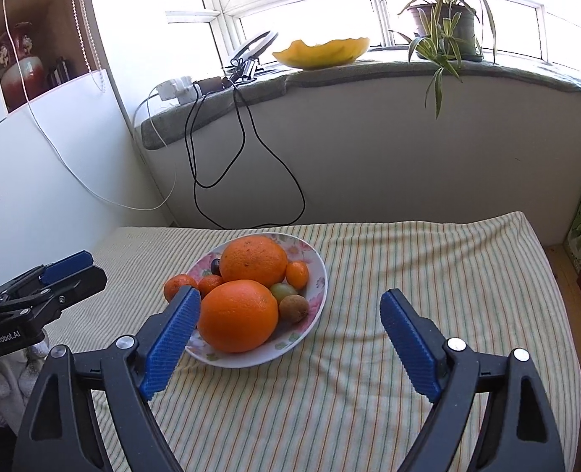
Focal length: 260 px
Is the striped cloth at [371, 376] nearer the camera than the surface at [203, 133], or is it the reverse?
The striped cloth at [371, 376]
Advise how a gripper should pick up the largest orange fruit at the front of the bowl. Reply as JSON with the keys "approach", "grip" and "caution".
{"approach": "come down from above with the jaws open wide", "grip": "close gently around the widest part of the fruit", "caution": "avoid squeezing hard, knocking the smaller fruits or tipping the bowl"}
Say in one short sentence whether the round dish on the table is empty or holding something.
The dish is holding several fruits of different sizes.
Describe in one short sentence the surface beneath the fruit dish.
It sits on a table covered with a light, striped cloth.
